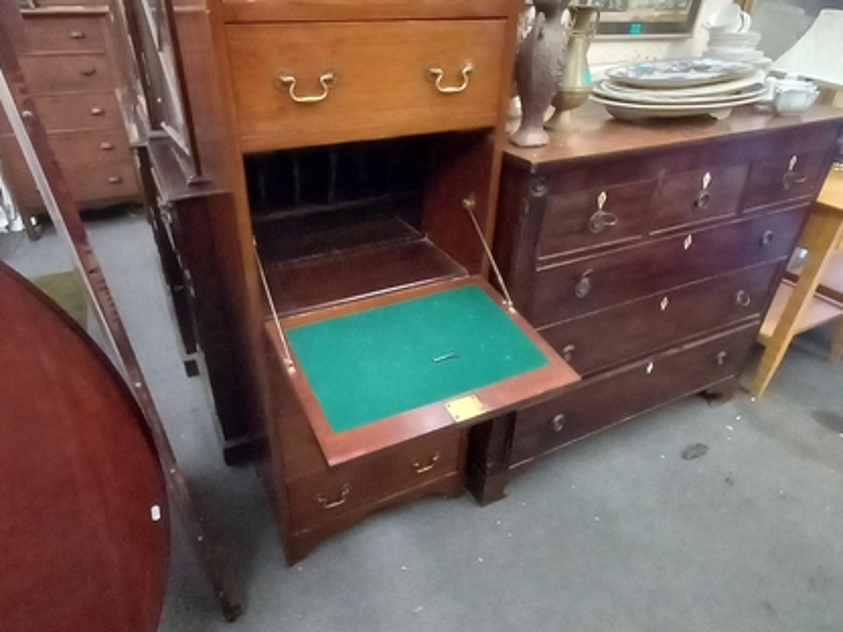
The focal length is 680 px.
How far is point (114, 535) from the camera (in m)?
1.197
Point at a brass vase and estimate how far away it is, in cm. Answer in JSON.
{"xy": [540, 69], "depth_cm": 137.2}
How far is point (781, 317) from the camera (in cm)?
220.7
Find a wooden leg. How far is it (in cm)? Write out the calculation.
Location: (795, 302)
Edges: (754, 396), (833, 219)
Size in pixels = sqrt((833 - 754)**2 + (396 - 219)**2) = 194 px
Physical size ~ 59.6 cm
Depth = focal length * physical size / size in pixels = 680 * 59.6 / 194 = 208.9 cm
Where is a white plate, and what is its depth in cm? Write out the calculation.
Location: (669, 110)
Edges: (592, 98), (762, 96)
Size in pixels = sqrt((762 - 592)**2 + (98 - 96)**2) = 170 px
Physical size ~ 39.9 cm
Depth = focal length * physical size / size in pixels = 680 * 39.9 / 170 = 159.6 cm
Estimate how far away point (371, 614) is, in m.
1.637
